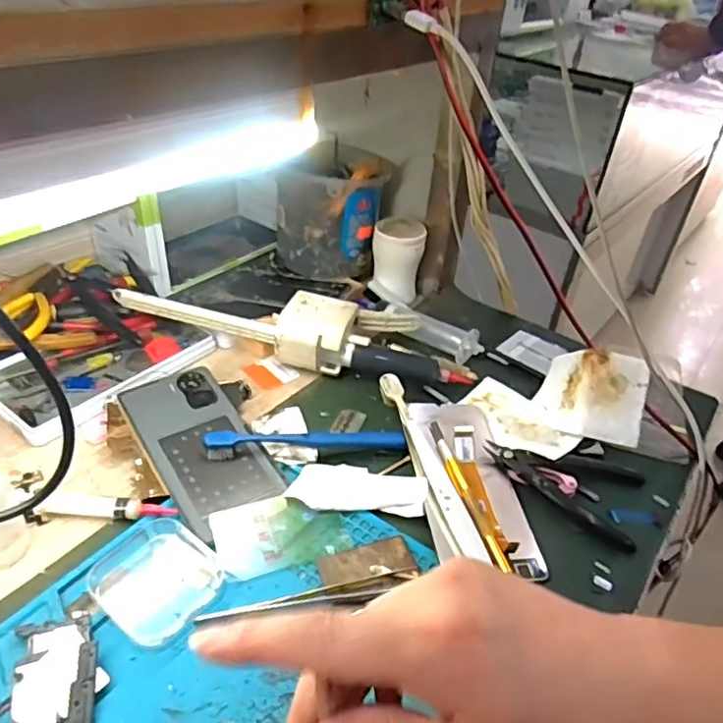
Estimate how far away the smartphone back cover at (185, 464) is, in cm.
45.3
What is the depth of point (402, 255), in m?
0.617
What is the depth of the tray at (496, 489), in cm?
43.8
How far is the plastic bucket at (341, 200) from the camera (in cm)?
66.0
